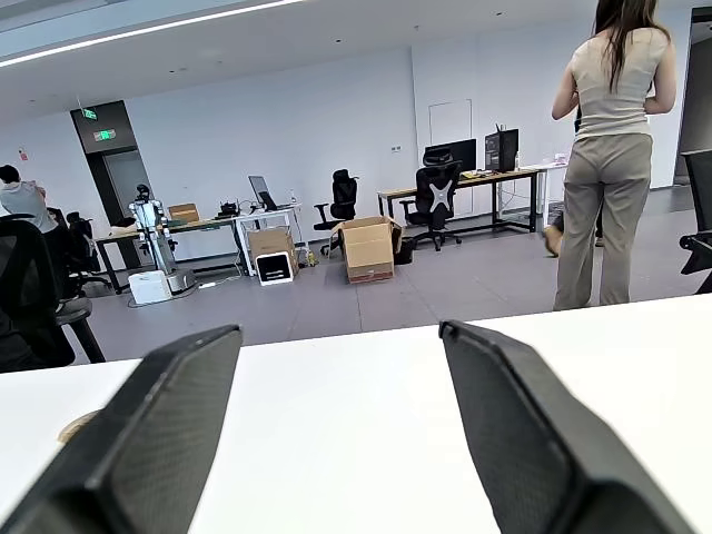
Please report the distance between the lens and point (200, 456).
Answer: Around 75 mm.
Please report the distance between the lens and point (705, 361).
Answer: Around 288 mm.
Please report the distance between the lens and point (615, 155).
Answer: Around 1316 mm.
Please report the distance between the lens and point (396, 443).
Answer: Around 254 mm.
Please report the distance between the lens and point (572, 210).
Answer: Around 1514 mm.
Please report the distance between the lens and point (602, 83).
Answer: Around 1269 mm.
